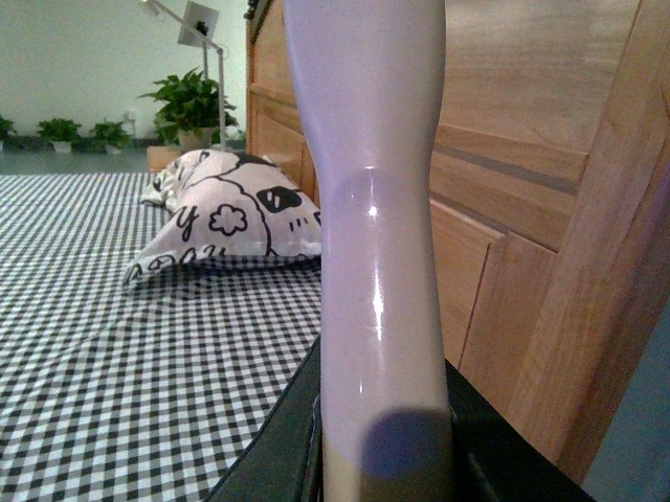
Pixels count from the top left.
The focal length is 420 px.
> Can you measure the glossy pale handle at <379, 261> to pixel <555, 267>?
336 millimetres
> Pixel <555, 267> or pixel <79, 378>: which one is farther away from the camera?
pixel <79, 378>
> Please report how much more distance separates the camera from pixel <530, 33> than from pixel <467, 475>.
322 millimetres
